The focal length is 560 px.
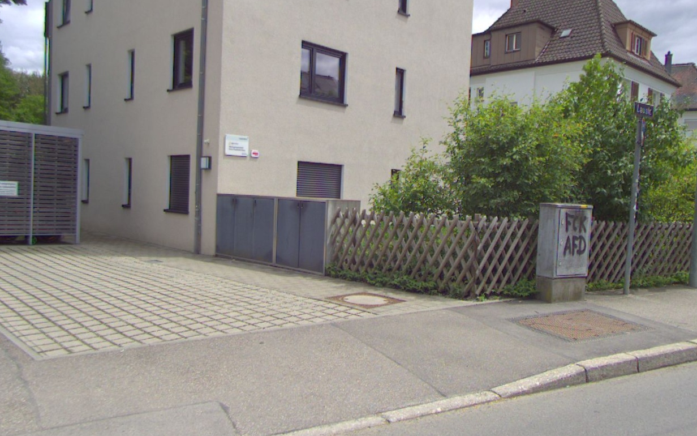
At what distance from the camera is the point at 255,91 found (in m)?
12.4

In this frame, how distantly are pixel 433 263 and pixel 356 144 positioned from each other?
725 cm

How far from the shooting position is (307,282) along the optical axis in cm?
841

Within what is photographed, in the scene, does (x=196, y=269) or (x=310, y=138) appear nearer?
(x=196, y=269)

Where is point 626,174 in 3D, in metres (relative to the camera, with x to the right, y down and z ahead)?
(4.53, -0.68, 9.19)

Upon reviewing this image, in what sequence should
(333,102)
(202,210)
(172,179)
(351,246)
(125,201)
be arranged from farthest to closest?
(125,201) → (333,102) → (172,179) → (202,210) → (351,246)

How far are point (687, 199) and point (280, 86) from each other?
883cm

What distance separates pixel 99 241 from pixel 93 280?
17.4ft

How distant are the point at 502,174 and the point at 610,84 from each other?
11.7 feet

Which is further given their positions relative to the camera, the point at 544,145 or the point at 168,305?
the point at 544,145

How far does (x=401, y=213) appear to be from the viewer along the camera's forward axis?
29.7ft

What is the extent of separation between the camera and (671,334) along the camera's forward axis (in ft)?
21.1

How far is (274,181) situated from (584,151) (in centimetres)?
665

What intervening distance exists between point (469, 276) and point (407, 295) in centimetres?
90

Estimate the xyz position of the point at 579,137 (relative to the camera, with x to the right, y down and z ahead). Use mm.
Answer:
(4044, -1347, 9861)

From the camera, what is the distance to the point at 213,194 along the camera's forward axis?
11737mm

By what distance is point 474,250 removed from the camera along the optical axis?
7757mm

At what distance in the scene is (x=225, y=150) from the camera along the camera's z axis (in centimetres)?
1194

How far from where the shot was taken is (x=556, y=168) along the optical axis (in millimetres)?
8397

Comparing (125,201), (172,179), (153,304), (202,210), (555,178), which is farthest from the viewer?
(125,201)

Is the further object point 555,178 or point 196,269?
point 196,269

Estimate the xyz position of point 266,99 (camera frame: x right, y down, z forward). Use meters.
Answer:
(-1.89, -2.60, 12.66)

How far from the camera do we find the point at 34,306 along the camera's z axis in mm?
6246
